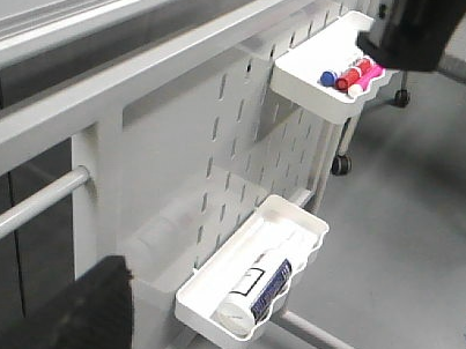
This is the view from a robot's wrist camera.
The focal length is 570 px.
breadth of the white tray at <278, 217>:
8.9 cm
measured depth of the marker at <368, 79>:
59.2 cm
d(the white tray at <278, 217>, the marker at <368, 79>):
22.0 cm
